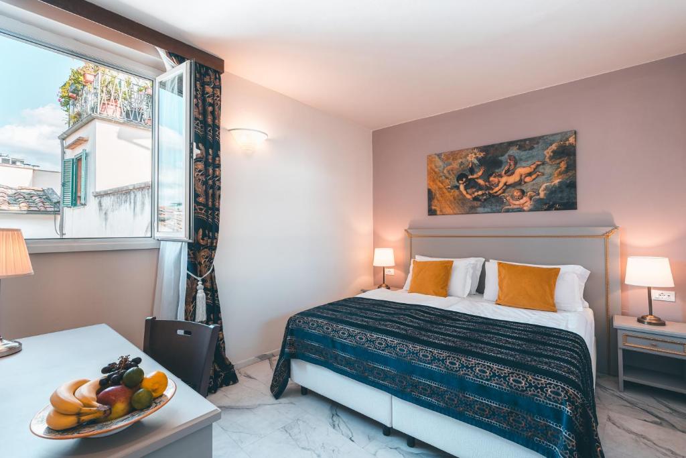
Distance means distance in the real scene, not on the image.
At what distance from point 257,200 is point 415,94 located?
1.95 m

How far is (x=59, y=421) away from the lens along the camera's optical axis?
75 cm

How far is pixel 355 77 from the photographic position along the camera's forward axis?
3.05 meters

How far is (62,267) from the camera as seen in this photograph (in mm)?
2105

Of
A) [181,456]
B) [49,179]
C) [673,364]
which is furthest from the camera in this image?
[673,364]

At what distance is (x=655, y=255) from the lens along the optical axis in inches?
110

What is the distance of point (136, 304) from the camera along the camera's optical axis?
244cm

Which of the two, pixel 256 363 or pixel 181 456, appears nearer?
pixel 181 456

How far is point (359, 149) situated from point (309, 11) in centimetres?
235

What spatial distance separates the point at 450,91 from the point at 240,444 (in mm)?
3482

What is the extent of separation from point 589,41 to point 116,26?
335 cm

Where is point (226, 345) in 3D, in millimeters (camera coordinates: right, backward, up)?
(-1033, -2922, -1030)

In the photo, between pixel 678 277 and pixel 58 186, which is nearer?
pixel 58 186

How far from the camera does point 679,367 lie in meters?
2.64

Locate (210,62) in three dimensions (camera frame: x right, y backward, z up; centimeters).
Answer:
(-106, -264, 133)

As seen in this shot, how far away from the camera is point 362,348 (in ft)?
6.98

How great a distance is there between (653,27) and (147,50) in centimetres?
363

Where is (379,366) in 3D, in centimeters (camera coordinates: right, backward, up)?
(22, -203, -84)

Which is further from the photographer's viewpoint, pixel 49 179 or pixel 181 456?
pixel 49 179

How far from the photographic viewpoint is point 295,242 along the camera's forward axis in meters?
3.54

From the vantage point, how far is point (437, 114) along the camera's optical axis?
4000 millimetres

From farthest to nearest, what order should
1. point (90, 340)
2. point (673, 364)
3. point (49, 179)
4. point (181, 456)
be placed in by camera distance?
1. point (673, 364)
2. point (49, 179)
3. point (90, 340)
4. point (181, 456)

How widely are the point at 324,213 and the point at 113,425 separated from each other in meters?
3.19
